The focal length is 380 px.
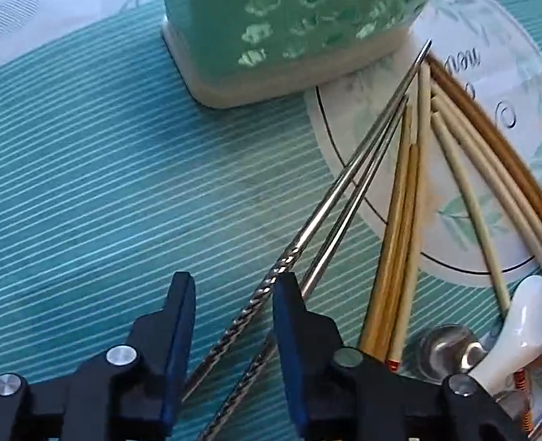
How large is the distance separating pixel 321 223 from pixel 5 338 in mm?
157

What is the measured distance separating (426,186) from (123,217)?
14.4 centimetres

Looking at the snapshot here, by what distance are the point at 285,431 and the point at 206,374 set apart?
0.047 m

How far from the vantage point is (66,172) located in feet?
0.516

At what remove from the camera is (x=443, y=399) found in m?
0.070

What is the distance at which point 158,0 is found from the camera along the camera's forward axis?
17.7 cm

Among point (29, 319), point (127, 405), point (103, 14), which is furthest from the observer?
point (103, 14)

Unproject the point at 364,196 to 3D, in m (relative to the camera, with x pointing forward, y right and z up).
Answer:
(0.176, 0.044, 0.011)

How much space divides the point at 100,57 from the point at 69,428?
0.171 m

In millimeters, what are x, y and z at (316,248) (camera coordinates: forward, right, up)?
(170, 20, -13)

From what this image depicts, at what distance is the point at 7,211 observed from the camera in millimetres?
150

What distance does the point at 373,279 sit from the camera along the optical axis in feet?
0.565

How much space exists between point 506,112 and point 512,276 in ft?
0.326

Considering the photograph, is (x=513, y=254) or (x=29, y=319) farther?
(x=513, y=254)

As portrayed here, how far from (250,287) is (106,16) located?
160 mm

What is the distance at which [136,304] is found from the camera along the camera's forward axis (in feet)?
0.507

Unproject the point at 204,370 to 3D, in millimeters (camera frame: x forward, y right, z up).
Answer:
(150, -26, -63)

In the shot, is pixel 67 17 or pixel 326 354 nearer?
pixel 326 354

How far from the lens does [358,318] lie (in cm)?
16.8

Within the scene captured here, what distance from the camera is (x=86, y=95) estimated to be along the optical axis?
0.163m

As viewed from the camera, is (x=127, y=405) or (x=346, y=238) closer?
(x=127, y=405)

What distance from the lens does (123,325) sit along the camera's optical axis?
15.2 centimetres

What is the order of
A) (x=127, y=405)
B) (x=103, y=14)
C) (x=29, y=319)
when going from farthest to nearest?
(x=103, y=14) → (x=29, y=319) → (x=127, y=405)
